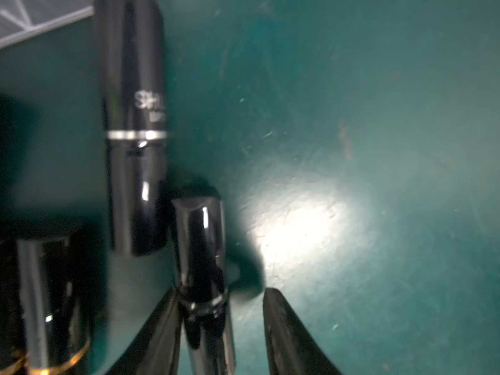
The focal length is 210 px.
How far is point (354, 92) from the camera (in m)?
0.086
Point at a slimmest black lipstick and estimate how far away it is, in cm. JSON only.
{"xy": [140, 157], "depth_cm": 6.7}
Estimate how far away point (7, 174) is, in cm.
7.7
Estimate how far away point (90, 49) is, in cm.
7.2
